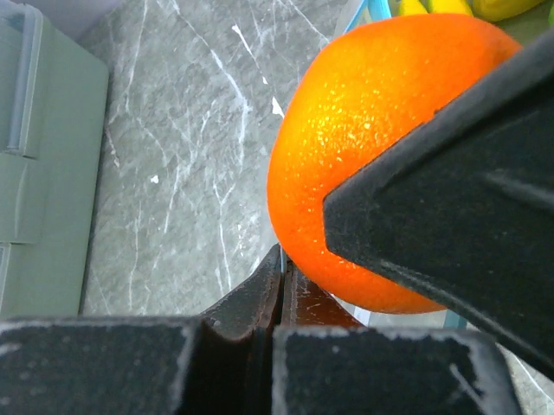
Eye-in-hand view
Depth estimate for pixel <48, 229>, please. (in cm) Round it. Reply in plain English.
From where the picture was taken, pixel <48, 229> is about 44 cm away.
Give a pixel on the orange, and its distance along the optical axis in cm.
<353, 147>, 8 cm
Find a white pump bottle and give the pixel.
No white pump bottle in view, so I can't say.
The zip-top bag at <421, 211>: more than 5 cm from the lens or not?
I don't see any zip-top bag in this image.
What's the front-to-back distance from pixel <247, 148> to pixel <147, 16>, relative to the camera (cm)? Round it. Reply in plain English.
The distance from the camera to pixel <147, 16> exceeds that to pixel <247, 148> by 9 cm.
